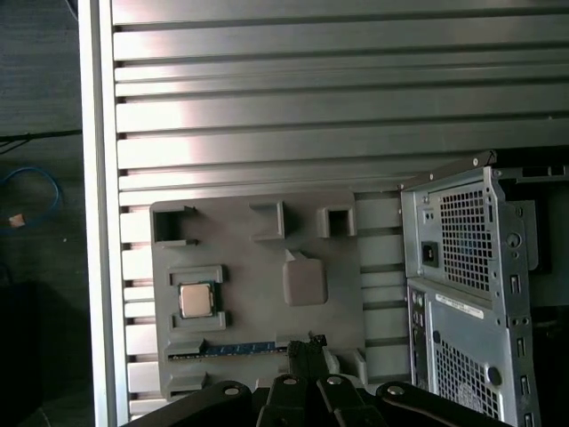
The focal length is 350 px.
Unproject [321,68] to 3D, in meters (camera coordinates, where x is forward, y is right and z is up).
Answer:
(0.389, 0.042, 0.166)

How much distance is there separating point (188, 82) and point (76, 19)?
1229 millimetres

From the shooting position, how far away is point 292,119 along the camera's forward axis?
15.24 inches

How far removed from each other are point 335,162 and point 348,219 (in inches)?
2.96

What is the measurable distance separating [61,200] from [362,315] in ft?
4.040

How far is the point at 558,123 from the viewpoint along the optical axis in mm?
391

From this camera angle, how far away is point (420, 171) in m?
0.388

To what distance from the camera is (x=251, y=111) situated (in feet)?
1.269

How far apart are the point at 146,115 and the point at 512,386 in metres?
0.400

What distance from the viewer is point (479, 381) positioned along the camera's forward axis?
0.801 ft

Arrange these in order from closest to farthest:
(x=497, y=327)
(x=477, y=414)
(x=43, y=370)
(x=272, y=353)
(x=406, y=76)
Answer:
(x=477, y=414) → (x=497, y=327) → (x=272, y=353) → (x=406, y=76) → (x=43, y=370)

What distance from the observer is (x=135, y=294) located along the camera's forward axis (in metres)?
0.378

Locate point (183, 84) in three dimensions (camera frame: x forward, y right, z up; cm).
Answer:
(38.6, -11.0, 14.7)

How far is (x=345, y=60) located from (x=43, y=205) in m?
1.254

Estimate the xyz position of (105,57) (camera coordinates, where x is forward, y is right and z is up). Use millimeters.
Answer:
(385, -197, 178)

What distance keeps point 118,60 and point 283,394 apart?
1.340ft

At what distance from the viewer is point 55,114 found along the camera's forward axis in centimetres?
125.2

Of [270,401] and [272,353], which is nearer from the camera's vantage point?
[270,401]

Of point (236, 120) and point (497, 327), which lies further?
point (236, 120)

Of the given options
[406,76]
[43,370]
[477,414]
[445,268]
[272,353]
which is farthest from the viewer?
[43,370]

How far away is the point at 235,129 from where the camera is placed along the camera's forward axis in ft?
1.267

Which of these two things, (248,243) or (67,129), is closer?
(248,243)

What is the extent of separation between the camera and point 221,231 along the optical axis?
375 mm
